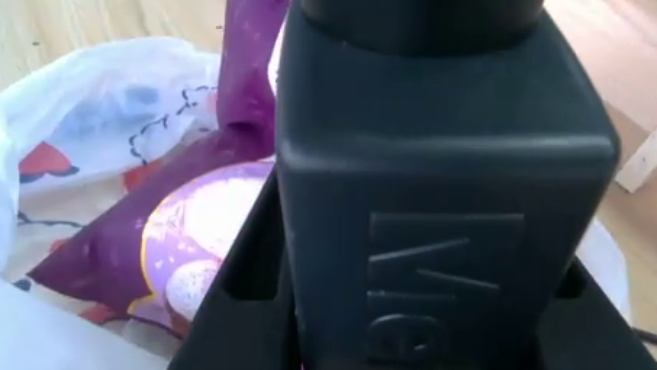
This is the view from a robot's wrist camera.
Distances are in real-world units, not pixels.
How far would I have to move to get from the spot at pixel column 535, row 292 to the spot at pixel column 341, row 272 in a straight line?
Answer:
1.0 inches
Depth to the spot at pixel column 315, row 337, please.
Answer:
2.9 inches
distance camera the spot at pixel column 469, row 228
Answer:
2.1 inches
At what distance from the camera does the spot at pixel column 315, row 321 appear?
Answer:
2.7 inches
Quick one: depth of the spot at pixel column 137, row 21?
Answer:
14.4 inches
Quick one: depth of the spot at pixel column 396, row 66?
Answer:
2.2 inches
